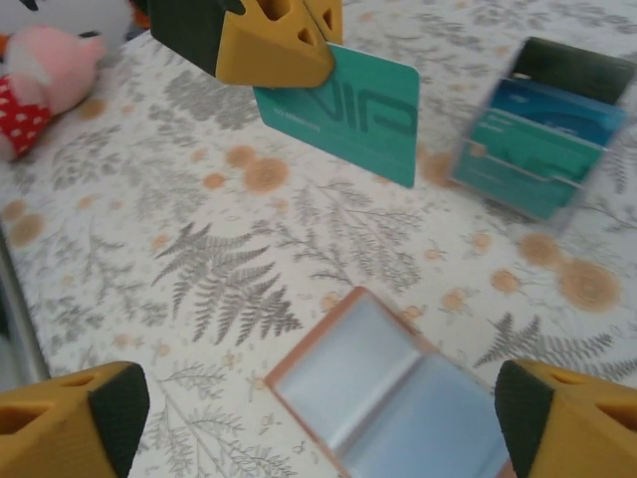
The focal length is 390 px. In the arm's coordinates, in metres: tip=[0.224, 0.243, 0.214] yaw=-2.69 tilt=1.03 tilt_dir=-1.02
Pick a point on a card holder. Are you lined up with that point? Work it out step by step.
Card holder: pixel (383, 403)
Going straight down, the gripper lands at: (374, 444)
Gap right in the image ≈ 0.009 m
Gap up in the image ≈ 0.025 m
Image right, in the arm's axes = (cos(yaw), sin(yaw)) = (cos(-2.69), sin(-2.69)) = (-0.900, -0.436)
Image up, in the arm's axes = (-sin(yaw), cos(yaw)) = (0.436, -0.900)
Move = gap right × image right + gap up × image up = 0.009 × (-0.900, -0.436) + 0.025 × (0.436, -0.900) = (0.003, -0.026) m
New position = tip + move = (0.224, 0.243) + (0.003, -0.026) = (0.227, 0.217) m
Distance to move = √(0.003² + (-0.026)²) = 0.026 m
Lined up (within 0.02 m)? 0.026 ≥ 0.02, so no
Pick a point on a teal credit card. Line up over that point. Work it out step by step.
Teal credit card: pixel (359, 117)
Going straight down, the gripper lands at: (374, 444)
Gap right in the image ≈ 0.014 m (as if seen from straight overhead; perspective puts the point's pixel left of the landing spot)
Gap up in the image ≈ 0.096 m
Image right, in the arm's axes = (cos(yaw), sin(yaw)) = (cos(-2.69), sin(-2.69)) = (-0.900, -0.436)
Image up, in the arm's axes = (-sin(yaw), cos(yaw)) = (0.436, -0.900)
Move = gap right × image right + gap up × image up = 0.014 × (-0.900, -0.436) + 0.096 × (0.436, -0.900) = (0.029, -0.093) m
New position = tip + move = (0.224, 0.243) + (0.029, -0.093) = (0.253, 0.150) m
Distance to move = √(0.029² + (-0.093)²) = 0.097 m
Lined up before the move (within 0.02 m)? 0.097 ≥ 0.02, so no
